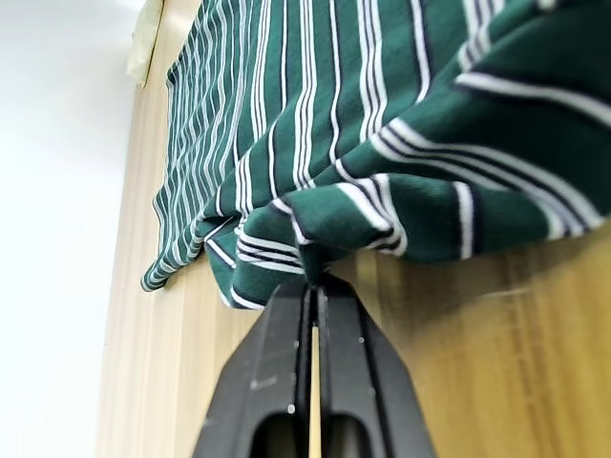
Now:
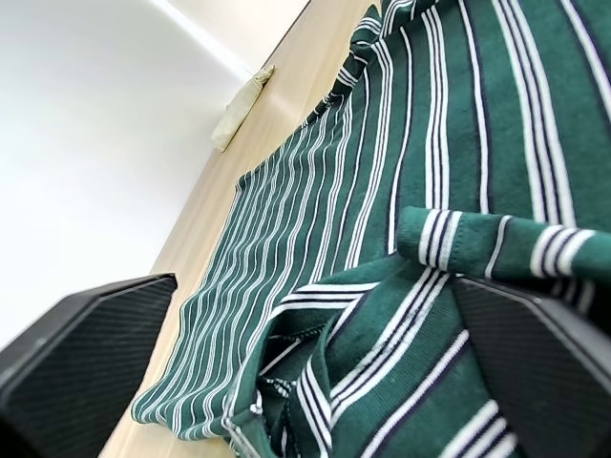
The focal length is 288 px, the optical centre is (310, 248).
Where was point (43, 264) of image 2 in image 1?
[37, 238]
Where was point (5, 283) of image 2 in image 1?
[9, 262]
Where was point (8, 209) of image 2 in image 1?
out of view
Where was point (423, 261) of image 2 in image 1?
moved
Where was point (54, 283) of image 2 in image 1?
[55, 253]
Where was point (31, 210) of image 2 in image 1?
[5, 190]
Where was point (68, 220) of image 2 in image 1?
[43, 193]
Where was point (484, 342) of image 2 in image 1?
on the gripper
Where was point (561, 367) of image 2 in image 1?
on the gripper
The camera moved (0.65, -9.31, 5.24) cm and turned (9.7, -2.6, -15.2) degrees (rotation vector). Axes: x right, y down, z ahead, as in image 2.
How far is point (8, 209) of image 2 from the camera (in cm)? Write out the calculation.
Same point in image 1: out of view, so can't triangulate
Estimated depth ≈ 54.0 cm
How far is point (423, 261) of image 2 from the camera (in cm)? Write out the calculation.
Same point in image 1: it moved, so can't triangulate
Estimated depth ≈ 8.4 cm
